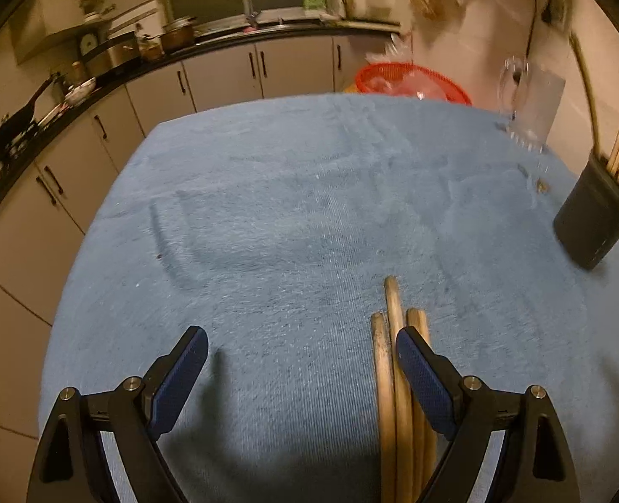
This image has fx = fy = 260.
Operator: So how far away from us is point (x=364, y=206) in this picture?
Robot: 19.0 cm
Operator: When you look at this picture and think about how far things are from the camera, which would you say is nearer, point (x=455, y=118) or point (x=460, y=226)?
Robot: point (x=460, y=226)
Operator: How far is point (x=208, y=135) from me, looking through this camera?
Robot: 28.2 cm
Operator: I'm trying to figure out if point (x=226, y=272) or point (x=147, y=165) is closer to the camera. Which?
Robot: point (x=226, y=272)
Operator: How distant is point (x=226, y=272) from point (x=166, y=255)?
Robot: 5.4 cm
